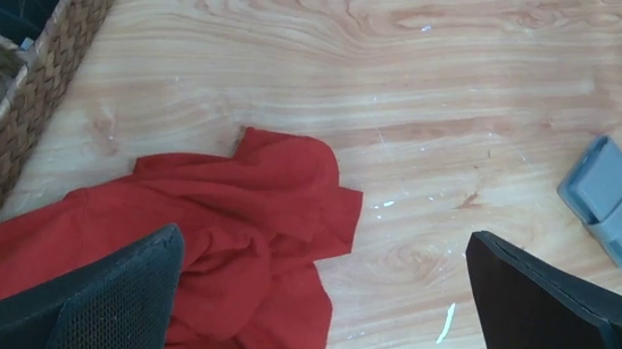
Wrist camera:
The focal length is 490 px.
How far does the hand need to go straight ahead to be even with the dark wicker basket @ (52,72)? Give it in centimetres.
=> 13.5 centimetres
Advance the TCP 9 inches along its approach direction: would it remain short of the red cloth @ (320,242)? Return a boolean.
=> False
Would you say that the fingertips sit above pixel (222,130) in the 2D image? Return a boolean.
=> False
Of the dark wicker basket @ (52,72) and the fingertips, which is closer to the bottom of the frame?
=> The fingertips
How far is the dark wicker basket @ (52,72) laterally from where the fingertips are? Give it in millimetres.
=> 155 millimetres to the left
